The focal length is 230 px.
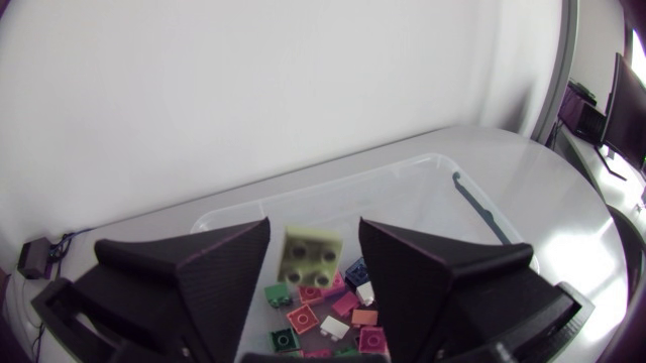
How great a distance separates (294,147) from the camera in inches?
18.97

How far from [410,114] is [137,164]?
64.4cm

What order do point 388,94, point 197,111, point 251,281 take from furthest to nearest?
point 388,94 > point 197,111 > point 251,281

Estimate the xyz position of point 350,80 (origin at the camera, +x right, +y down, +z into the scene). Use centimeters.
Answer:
(7.4, -16.9, 43.2)

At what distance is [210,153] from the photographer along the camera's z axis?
1.370 ft

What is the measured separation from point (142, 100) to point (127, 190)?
216mm

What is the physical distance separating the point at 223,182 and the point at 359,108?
33.6 cm

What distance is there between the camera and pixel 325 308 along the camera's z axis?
10.37 inches

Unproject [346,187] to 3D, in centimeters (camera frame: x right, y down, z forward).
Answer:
(3.2, 2.2, 21.8)

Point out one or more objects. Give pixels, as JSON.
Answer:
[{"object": "pale yellow brick", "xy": [310, 259]}]

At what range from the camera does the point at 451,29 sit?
42.6 cm

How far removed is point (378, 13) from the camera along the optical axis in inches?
14.12

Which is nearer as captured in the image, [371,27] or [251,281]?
[251,281]

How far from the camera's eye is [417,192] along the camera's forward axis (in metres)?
0.253

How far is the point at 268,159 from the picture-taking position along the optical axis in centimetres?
47.7

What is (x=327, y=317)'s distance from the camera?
0.236 meters

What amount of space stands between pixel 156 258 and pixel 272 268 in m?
0.247

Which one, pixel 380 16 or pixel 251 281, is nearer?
pixel 251 281
